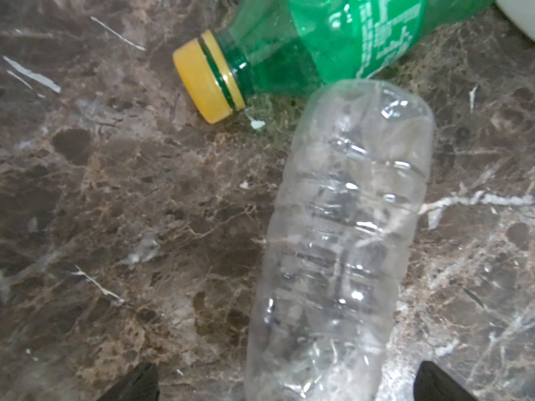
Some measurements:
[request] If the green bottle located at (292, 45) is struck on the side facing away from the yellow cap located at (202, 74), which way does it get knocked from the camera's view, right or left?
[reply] Left
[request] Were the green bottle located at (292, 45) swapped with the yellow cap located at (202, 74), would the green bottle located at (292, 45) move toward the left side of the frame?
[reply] Yes
